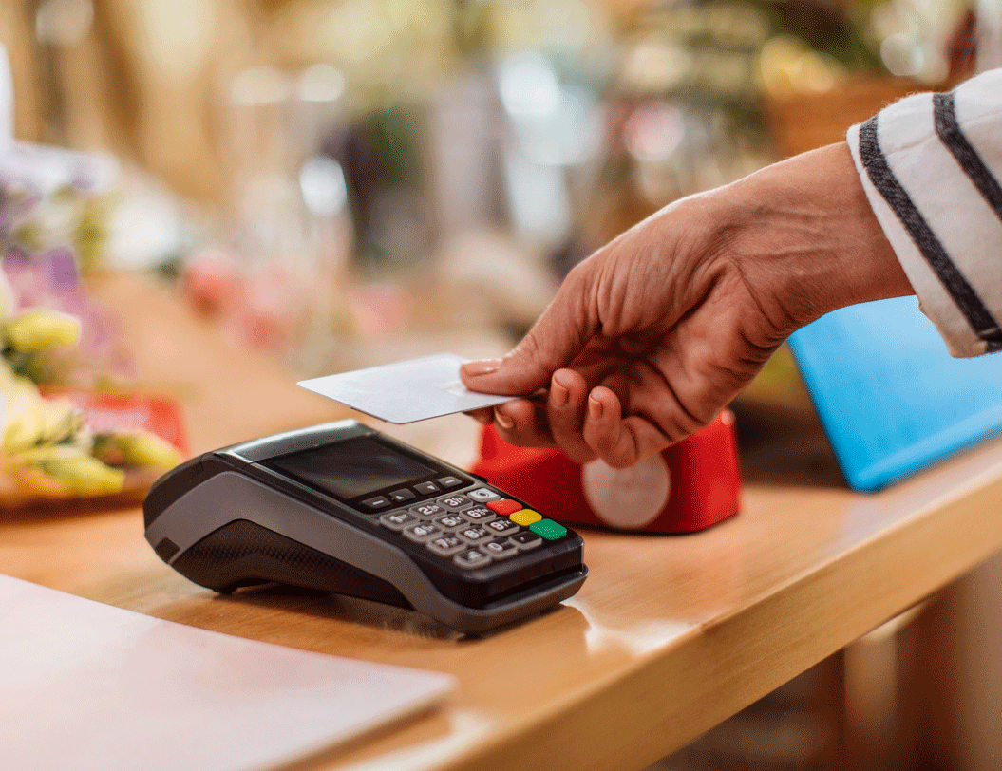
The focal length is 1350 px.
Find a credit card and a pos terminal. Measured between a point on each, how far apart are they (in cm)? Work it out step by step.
Credit card: pixel (406, 389), depth ≈ 48.4 cm
Pos terminal: pixel (360, 528), depth ≈ 43.4 cm
Offset in the image plane ≈ 4.6 cm
Depth offset = 48.4 − 43.4 = 5.0 cm
Straight-line distance = √(offset in the image plane² + depth offset²) = √(4.6² + 5.0²) = 6.8 cm
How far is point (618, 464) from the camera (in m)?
0.529
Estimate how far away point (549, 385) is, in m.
0.537
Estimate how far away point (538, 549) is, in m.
0.434
